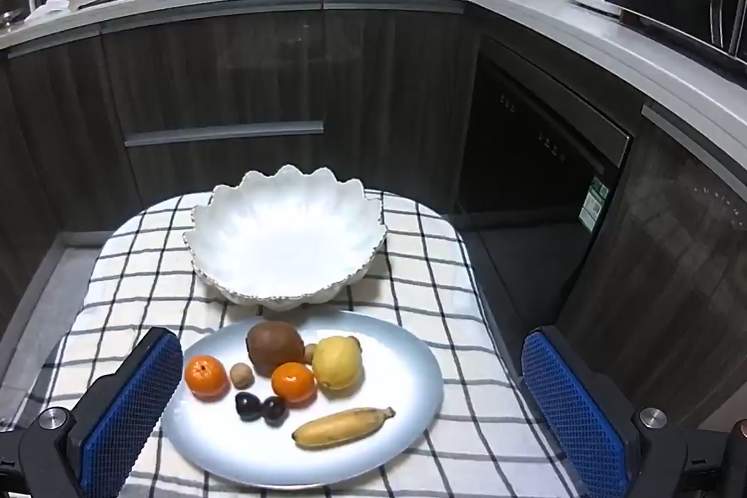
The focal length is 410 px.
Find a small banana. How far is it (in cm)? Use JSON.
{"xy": [342, 426], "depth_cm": 36.9}
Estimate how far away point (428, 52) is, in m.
1.015
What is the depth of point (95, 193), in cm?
116.0
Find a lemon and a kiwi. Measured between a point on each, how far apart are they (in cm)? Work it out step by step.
Lemon: at (337, 362), depth ≈ 40.7 cm
Kiwi: at (275, 345), depth ≈ 42.9 cm
Difference across the image ≈ 6.9 cm
Depth difference = 42.9 - 40.7 = 2.2 cm
Straight-line distance = √(difference across the image² + depth difference²) = √(6.9² + 2.2²) = 7.2 cm
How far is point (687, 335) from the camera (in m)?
0.366
